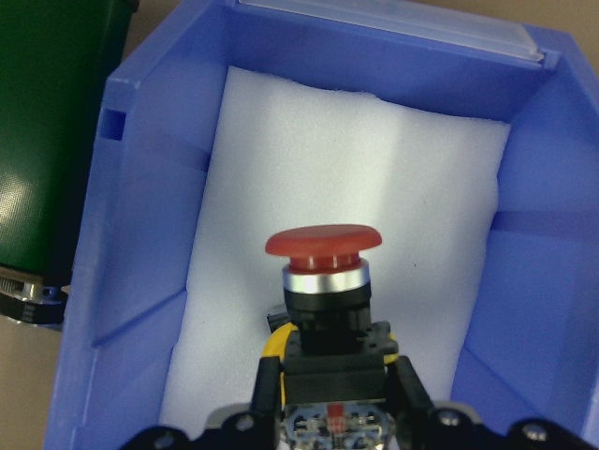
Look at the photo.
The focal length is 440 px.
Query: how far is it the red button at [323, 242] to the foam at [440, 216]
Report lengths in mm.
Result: Close to 123 mm.
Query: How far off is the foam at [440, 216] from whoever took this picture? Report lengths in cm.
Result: Looks like 24.4 cm.
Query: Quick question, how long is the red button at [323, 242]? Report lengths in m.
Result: I'd guess 0.038 m.
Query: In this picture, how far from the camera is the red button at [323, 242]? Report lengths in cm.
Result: Approximately 14.5 cm.
